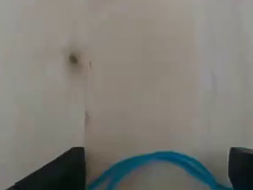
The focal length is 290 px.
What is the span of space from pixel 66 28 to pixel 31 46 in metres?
0.014

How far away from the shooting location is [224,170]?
0.340ft

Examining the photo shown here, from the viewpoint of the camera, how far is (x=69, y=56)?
106mm

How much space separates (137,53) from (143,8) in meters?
0.018

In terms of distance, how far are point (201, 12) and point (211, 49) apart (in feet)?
0.049

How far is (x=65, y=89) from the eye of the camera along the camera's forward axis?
0.104 meters

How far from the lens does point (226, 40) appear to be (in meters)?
0.112

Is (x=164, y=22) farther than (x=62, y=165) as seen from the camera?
Yes

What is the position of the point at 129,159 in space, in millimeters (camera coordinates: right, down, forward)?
(1, 23, 102)

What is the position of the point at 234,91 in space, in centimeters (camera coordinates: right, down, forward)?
(4.1, -0.1, 10.9)

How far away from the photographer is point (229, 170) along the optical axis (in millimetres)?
103

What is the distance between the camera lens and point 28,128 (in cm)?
10.1

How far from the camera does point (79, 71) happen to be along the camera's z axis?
0.106 metres

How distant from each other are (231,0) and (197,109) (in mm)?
45

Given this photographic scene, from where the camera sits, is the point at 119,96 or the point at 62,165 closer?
the point at 62,165

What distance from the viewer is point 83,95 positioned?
0.104 m

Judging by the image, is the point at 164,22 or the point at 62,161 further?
the point at 164,22

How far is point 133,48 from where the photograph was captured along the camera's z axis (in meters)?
0.108

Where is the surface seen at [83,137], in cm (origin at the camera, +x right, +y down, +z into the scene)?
(-1.5, 1.5, 10.2)

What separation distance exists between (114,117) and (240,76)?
1.99 inches
